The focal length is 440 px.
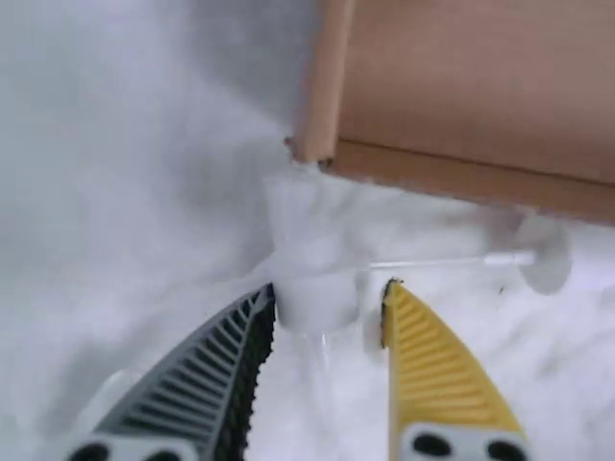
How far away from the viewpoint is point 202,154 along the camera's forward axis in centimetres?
11.9

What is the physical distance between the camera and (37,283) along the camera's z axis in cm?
12.5

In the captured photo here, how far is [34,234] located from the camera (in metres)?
0.120

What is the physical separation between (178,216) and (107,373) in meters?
0.053

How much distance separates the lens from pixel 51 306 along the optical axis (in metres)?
0.128

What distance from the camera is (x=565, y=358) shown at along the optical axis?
13.9 cm

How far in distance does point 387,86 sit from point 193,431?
0.095 m

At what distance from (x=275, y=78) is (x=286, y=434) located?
110 mm

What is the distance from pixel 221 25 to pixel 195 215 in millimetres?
50

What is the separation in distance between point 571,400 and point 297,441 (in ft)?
0.298

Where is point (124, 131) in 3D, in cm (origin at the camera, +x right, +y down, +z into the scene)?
(-4.6, -2.5, 11.5)

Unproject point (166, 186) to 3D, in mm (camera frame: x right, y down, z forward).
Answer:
(-37, -11, 121)

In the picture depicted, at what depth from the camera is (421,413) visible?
81mm

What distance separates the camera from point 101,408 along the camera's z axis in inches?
5.54

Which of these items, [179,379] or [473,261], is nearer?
[179,379]

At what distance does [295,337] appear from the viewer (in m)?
0.133

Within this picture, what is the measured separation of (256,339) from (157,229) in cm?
4.3

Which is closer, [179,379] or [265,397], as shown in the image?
[179,379]

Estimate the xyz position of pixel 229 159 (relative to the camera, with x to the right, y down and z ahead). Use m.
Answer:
(-0.019, -0.019, 0.120)

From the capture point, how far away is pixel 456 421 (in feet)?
0.253
